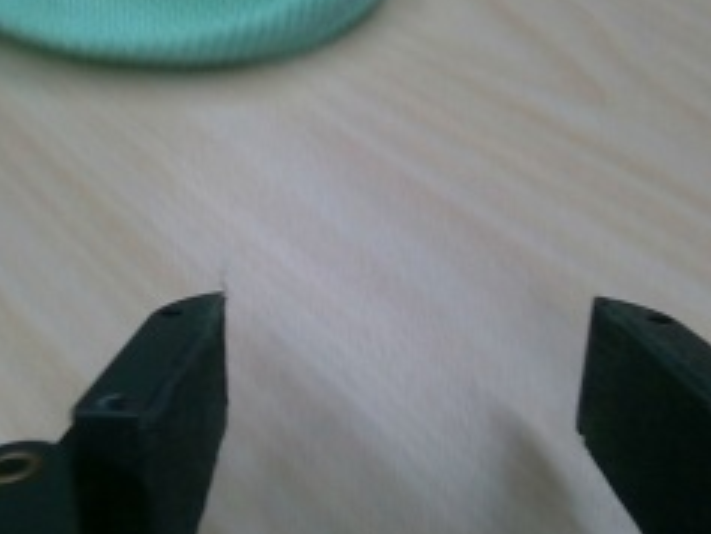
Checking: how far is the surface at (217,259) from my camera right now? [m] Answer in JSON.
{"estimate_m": 0.136}
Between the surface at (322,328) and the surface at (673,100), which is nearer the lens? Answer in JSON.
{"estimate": "surface at (322,328)"}
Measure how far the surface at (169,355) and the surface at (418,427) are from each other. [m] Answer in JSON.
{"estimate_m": 0.058}
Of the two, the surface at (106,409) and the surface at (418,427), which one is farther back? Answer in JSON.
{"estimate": "surface at (418,427)"}
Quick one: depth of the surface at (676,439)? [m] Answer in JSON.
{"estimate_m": 0.074}
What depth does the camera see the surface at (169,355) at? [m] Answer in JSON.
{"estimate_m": 0.076}
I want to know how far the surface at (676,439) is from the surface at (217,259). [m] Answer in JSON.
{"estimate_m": 0.093}
